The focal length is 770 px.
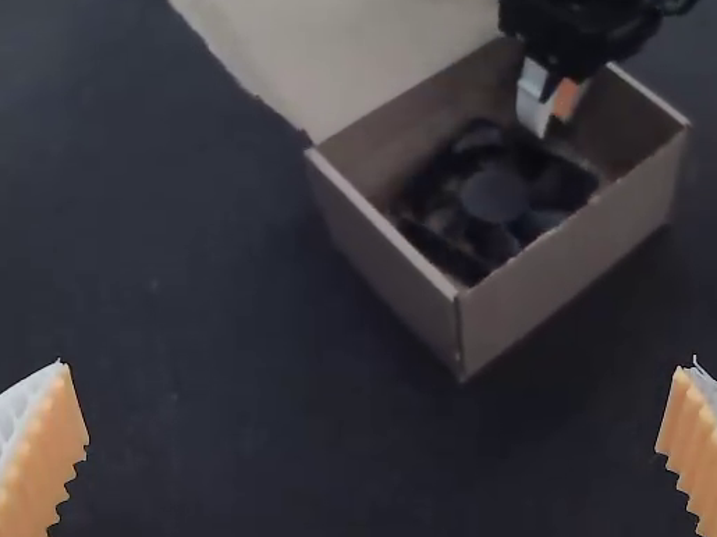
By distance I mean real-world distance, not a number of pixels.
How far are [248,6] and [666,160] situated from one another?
255mm

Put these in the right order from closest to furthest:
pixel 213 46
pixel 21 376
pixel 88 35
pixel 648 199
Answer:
pixel 213 46, pixel 648 199, pixel 21 376, pixel 88 35

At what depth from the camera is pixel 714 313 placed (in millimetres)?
414

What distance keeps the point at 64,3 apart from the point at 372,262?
0.512m

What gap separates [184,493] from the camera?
405 millimetres

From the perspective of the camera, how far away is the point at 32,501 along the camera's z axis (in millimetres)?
109

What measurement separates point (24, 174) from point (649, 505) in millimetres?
517

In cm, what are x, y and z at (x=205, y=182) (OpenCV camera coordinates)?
(-10.8, -6.0, 53.0)

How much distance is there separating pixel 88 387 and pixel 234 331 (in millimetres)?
102

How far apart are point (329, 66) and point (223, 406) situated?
204mm

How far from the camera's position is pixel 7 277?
0.513 meters

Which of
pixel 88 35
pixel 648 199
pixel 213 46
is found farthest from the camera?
pixel 88 35

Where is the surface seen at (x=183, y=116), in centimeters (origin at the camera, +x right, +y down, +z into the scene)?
(-13.7, -11.8, 57.4)

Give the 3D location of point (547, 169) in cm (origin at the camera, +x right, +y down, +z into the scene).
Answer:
(11.4, -6.0, 45.0)

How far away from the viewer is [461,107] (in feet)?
1.519

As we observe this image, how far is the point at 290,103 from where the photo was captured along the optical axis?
414 millimetres

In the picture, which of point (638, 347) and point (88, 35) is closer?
point (638, 347)

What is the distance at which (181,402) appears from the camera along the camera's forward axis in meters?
0.437

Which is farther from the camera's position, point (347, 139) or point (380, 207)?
point (380, 207)

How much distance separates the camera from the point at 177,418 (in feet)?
1.418

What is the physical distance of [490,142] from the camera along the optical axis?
468mm

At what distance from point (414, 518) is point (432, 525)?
1.0cm
